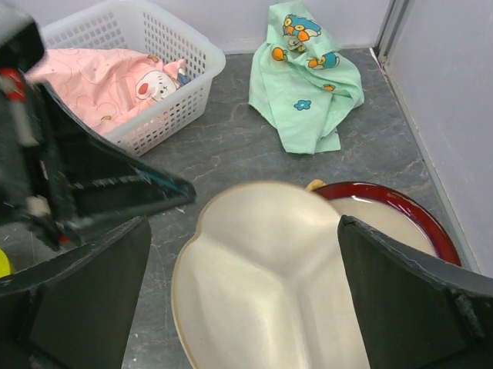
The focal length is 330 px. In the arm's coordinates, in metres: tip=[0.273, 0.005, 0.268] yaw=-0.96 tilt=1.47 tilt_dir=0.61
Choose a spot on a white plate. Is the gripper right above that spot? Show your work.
White plate: pixel (263, 305)
Where the gripper would land: (249, 310)
Gap right in the image ≈ 0.013 m
Gap up in the image ≈ 0.005 m
Image right, in the arm's axes = (cos(yaw), sin(yaw)) = (cos(-0.96), sin(-0.96)) = (0.574, -0.819)
Image up, in the arm's axes = (-sin(yaw), cos(yaw)) = (0.819, 0.574)
Move = gap right · image right + gap up · image up = 0.013 · (0.574, -0.819) + 0.005 · (0.819, 0.574) = (0.012, -0.008) m
New position = tip + move = (0.273, 0.005) + (0.012, -0.008) = (0.285, -0.003) m
Length of the move = √(0.012² + (-0.008)²) = 0.014 m
Lined up (within 0.02 m)? 0.014 < 0.02, so yes
